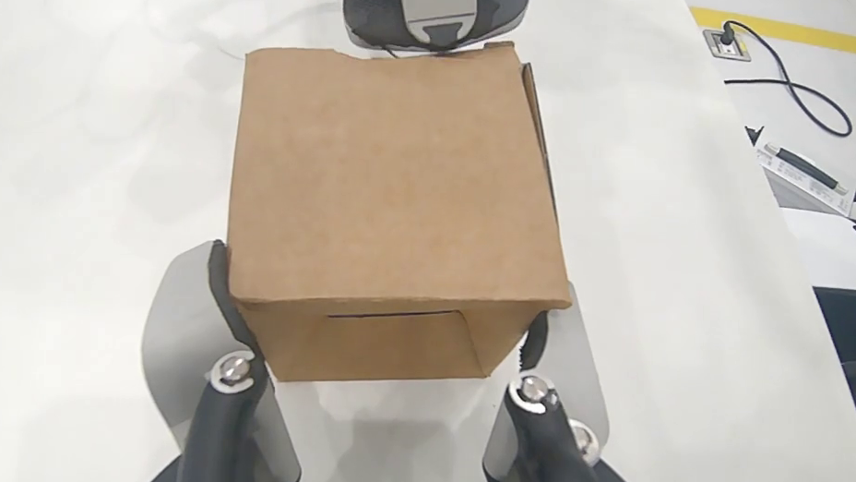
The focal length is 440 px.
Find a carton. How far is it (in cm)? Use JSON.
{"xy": [392, 195], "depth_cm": 11.3}
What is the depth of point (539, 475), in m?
0.07
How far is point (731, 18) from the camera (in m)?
1.31
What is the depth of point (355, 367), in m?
0.15
